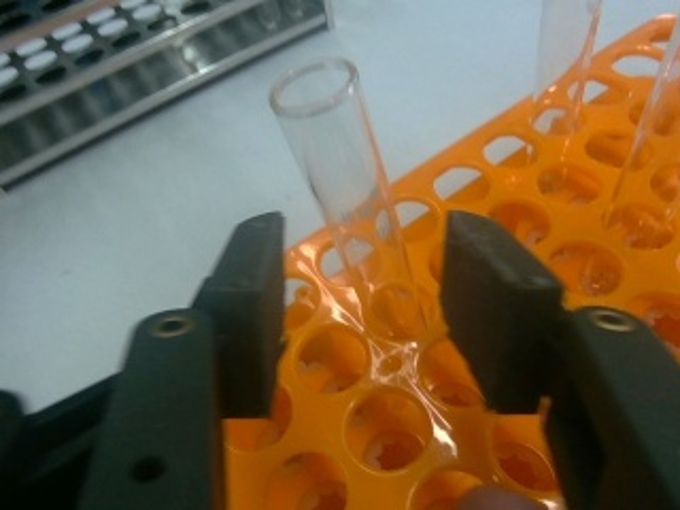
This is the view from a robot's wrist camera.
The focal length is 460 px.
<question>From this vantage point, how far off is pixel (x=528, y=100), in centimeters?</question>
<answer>Pixel (x=528, y=100) sits 16.8 centimeters from the camera.</answer>
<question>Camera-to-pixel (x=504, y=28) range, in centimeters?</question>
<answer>Judging by eye, pixel (x=504, y=28) is 29.1 centimeters from the camera.</answer>
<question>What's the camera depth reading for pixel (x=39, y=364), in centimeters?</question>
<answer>Pixel (x=39, y=364) lies at roughly 18.8 centimeters from the camera.</answer>
